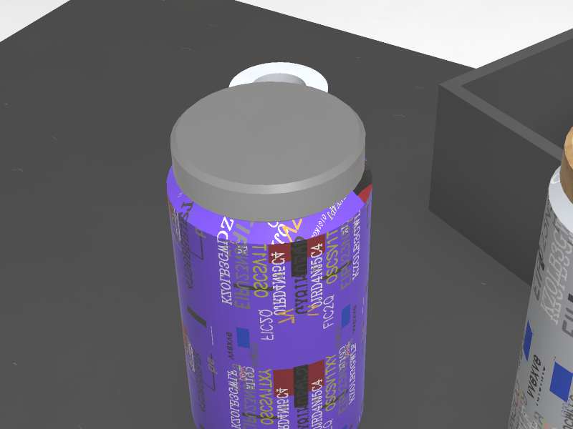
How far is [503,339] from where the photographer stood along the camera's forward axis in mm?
467

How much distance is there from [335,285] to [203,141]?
6.6cm

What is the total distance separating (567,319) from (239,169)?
0.391 feet

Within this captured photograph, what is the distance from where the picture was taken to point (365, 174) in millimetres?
359

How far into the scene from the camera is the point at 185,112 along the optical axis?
360 millimetres

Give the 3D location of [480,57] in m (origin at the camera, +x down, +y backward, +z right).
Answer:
(-0.098, -0.659, 0.122)

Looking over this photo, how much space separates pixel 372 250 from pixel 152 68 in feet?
0.713

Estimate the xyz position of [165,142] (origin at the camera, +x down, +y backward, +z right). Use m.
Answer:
(-0.040, -0.592, -0.068)

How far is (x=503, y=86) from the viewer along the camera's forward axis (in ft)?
1.681

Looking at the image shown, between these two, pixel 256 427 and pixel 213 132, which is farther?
pixel 256 427

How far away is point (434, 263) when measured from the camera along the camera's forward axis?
50.8 centimetres

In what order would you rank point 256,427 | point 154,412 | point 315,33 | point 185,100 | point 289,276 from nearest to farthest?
point 289,276
point 256,427
point 154,412
point 185,100
point 315,33

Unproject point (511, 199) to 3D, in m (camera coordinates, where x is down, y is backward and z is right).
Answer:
(-0.007, -0.481, 0.103)

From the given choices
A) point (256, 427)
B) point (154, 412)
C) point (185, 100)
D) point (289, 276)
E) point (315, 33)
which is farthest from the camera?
point (315, 33)

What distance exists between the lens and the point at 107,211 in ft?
1.784

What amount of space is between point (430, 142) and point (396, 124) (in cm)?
2.6

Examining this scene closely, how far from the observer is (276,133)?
0.349 meters

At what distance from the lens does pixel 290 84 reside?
37.2 centimetres

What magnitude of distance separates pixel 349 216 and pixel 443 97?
168 mm

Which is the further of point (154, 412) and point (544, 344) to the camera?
point (154, 412)

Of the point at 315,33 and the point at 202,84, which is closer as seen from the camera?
the point at 202,84

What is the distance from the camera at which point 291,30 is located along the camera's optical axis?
0.690m

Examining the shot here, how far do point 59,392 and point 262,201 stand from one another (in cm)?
16.9
